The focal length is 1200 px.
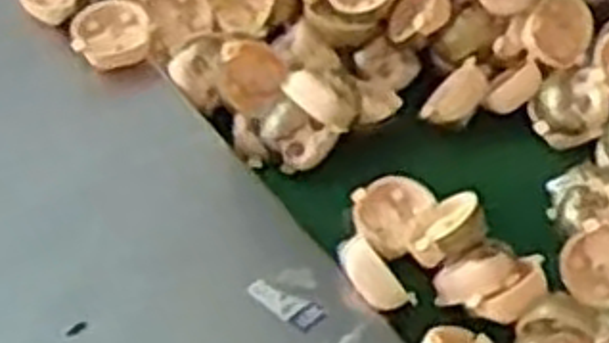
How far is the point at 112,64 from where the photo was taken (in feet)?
2.566

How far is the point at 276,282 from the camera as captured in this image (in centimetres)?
67.1

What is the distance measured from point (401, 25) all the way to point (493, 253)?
7.66 inches

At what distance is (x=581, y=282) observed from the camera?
2.242 feet

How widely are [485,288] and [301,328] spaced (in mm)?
103

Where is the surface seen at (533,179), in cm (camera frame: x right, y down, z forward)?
(14.8, 0.5, 77.2)

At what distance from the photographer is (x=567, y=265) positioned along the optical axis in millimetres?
684

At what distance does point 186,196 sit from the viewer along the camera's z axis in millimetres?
707

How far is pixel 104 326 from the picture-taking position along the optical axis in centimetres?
65.2

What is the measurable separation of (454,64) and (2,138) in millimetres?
286

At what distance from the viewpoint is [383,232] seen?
70.9cm

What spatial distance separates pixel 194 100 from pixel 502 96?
0.648 ft

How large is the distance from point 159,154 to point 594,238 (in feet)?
0.854

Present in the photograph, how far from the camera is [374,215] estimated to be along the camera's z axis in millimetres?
714

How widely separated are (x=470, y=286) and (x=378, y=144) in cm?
14.0

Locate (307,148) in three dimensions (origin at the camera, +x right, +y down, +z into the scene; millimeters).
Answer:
(2, -14, 747)

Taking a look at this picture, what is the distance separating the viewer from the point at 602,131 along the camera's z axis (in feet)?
2.464

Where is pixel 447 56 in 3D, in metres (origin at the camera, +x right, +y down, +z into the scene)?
(0.094, -0.076, 0.792)
